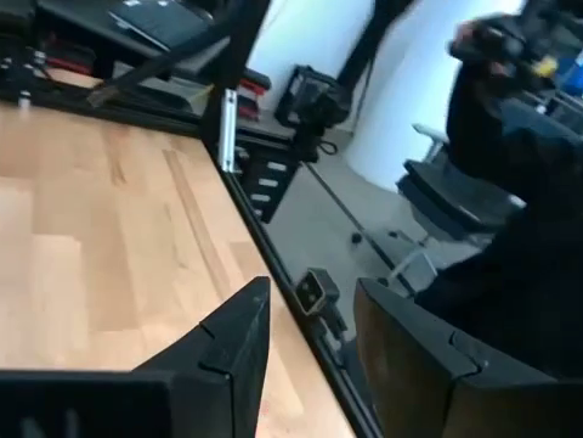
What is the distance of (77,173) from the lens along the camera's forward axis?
514 millimetres

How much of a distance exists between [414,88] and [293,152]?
2239 millimetres

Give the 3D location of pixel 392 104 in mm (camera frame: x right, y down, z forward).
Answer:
(736, -838, 2913)

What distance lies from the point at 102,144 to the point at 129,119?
9.0 centimetres

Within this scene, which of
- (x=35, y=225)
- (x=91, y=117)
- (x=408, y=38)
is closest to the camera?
(x=35, y=225)

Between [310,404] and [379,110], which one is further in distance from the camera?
[379,110]

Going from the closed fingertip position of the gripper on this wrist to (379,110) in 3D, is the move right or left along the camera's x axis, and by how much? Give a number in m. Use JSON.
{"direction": "right", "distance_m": 0.646}

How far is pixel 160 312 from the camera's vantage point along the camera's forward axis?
41.3 centimetres

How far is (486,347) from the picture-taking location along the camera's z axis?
0.216ft

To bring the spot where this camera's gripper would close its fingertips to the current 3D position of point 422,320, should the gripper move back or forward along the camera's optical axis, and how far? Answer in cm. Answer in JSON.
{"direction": "back", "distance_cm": 3.5}

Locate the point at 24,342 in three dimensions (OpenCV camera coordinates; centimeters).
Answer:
(-22.6, 10.4, 31.8)

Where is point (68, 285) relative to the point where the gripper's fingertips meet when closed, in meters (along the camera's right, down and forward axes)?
(-0.228, 0.046, 0.270)

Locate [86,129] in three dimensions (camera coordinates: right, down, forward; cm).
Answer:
(-32.6, -14.2, 60.8)

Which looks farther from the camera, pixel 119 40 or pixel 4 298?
pixel 119 40

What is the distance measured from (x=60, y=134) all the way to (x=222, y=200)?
263mm

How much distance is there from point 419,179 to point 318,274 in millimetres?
1152

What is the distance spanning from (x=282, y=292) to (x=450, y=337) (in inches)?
18.84

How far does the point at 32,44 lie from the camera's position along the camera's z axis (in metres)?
0.568

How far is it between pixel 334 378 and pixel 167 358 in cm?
42.3

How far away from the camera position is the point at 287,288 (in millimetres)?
539

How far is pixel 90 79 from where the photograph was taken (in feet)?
2.200

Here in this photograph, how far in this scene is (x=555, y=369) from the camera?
484 mm

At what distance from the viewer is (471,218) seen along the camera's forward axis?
1449 millimetres

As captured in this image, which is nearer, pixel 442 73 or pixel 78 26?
pixel 78 26

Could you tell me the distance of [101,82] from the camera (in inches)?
26.27

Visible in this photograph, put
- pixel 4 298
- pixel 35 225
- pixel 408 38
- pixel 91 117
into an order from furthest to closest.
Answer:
pixel 408 38 → pixel 91 117 → pixel 35 225 → pixel 4 298

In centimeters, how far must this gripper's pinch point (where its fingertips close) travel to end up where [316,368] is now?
38.6
